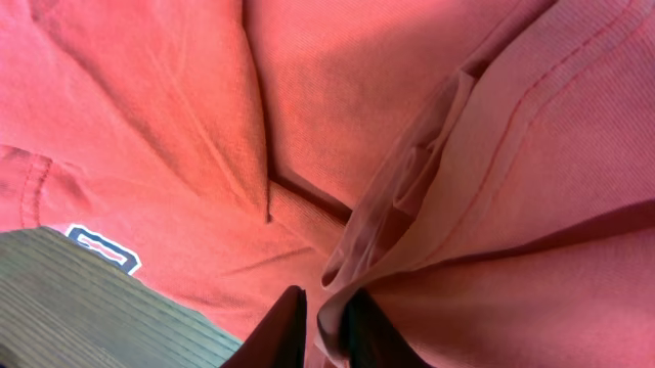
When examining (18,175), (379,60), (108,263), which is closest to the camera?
(379,60)

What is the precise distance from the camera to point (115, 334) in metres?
0.206

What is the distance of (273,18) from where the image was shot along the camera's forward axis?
0.117 meters

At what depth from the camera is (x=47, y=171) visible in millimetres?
152

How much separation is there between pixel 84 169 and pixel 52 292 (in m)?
0.121

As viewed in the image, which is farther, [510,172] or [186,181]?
[186,181]

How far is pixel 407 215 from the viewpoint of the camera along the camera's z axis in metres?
0.113

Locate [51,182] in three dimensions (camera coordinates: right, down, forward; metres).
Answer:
(-0.127, 0.000, 0.153)

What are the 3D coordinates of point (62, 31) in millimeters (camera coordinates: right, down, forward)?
(-97, -56, 122)

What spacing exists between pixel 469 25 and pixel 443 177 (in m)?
0.048

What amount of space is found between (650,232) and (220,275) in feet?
0.533

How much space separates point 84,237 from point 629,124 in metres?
0.229

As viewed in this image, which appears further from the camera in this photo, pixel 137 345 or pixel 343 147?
pixel 137 345

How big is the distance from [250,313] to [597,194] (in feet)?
0.483

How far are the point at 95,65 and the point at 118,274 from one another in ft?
0.407

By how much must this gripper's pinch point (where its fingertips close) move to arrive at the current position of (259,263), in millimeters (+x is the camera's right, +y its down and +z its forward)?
(-30, 3, 61)

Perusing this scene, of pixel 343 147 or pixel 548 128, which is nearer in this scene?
pixel 548 128

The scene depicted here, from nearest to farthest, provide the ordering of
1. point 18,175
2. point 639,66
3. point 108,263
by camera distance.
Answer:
point 639,66 < point 18,175 < point 108,263

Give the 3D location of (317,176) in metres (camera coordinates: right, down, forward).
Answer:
(-0.003, -0.002, 0.129)

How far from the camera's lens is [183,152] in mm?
120

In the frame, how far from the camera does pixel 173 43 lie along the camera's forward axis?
0.116m

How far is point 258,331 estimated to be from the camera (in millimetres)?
66

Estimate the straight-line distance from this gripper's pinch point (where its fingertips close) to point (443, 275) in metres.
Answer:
0.042

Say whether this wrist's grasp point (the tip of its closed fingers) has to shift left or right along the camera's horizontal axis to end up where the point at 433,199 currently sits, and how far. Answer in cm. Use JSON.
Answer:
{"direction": "right", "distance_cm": 3.5}

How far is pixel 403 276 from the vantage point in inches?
4.32

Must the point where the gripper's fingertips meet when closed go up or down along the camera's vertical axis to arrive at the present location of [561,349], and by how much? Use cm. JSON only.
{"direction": "down", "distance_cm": 2.0}

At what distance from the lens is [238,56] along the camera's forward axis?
0.366 ft
